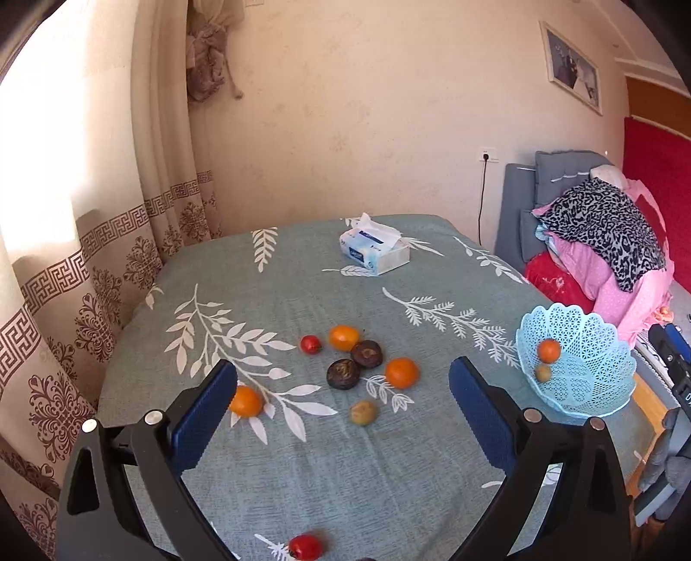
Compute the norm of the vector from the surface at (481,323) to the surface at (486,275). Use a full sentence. The distance from the surface at (481,323) to the surface at (486,275) is 15.2 centimetres.
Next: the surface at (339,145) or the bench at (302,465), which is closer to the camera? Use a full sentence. Between the surface at (339,145) and the bench at (302,465), the one that comes first in depth is the bench at (302,465).
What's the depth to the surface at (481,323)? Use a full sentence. In this image, the depth of the surface at (481,323) is roughly 39.3 centimetres.
